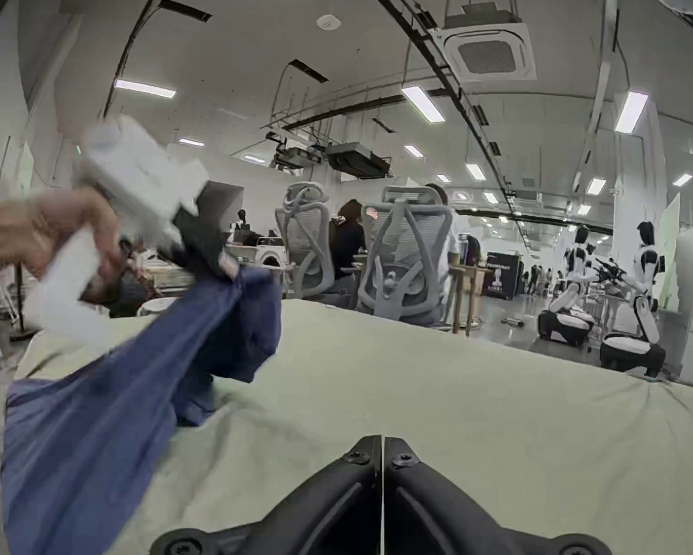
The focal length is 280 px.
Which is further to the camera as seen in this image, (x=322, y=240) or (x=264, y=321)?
(x=322, y=240)

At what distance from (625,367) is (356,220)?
273.3 centimetres

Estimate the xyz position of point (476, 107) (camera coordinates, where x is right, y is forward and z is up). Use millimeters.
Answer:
(2786, 5324, 4034)

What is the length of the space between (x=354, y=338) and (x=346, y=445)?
1.624 feet

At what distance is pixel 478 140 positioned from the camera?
5.137 metres

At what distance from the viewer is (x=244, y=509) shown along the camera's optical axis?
192mm

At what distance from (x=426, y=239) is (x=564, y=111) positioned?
19.753 ft

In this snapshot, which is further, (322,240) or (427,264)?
(322,240)

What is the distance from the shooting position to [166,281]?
5.005 feet

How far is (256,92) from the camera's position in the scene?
5.537 meters

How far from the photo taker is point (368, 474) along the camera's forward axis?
76 mm

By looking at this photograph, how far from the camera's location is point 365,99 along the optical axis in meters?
5.422

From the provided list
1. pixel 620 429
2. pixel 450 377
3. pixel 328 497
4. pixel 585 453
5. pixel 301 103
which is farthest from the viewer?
pixel 301 103

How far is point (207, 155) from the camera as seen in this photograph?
5.886 meters

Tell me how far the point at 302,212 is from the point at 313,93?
5.825 metres

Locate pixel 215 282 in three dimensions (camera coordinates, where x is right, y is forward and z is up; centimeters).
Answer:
(-16.3, 32.9, -0.2)

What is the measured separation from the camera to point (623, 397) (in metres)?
0.402

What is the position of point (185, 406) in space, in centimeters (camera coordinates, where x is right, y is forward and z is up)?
(-22.3, 31.4, -16.2)

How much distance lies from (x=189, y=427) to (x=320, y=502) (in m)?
0.347

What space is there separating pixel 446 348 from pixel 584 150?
6877 mm

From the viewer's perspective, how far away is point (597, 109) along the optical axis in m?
3.096

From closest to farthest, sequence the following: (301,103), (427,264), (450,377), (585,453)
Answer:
(585,453) → (450,377) → (427,264) → (301,103)

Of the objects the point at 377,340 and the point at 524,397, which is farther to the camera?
the point at 377,340
